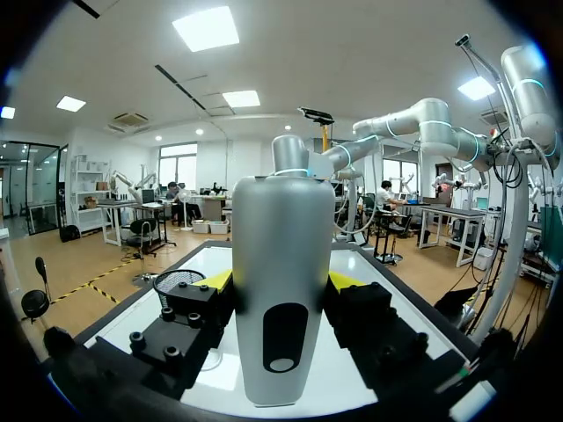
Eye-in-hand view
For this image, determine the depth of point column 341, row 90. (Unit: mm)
Around 2568 millimetres.
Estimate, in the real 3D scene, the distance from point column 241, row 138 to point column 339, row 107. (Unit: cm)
Around 308.9 centimetres.
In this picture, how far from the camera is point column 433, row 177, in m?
Around 4.444 metres.
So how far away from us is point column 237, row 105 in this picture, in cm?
Around 319.3 centimetres.
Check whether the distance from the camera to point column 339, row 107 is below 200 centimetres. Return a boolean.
False
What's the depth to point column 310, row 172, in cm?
Around 57.0 centimetres.
